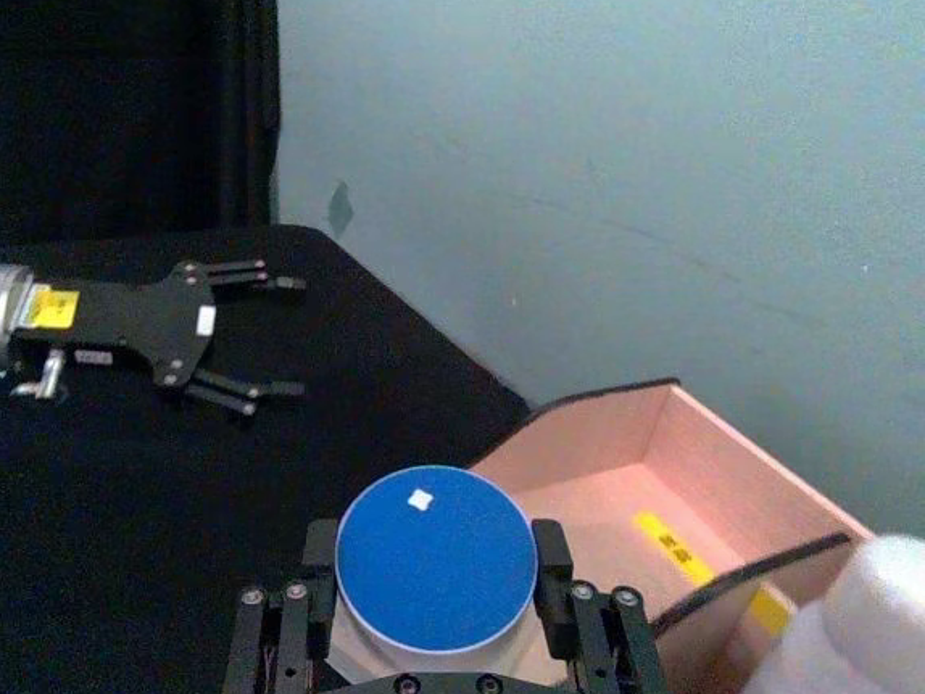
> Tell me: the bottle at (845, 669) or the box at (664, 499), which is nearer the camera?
the bottle
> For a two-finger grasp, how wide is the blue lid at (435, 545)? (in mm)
46 mm
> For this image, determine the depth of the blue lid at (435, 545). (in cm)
15.1 cm
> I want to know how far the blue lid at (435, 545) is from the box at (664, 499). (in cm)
23.4 cm
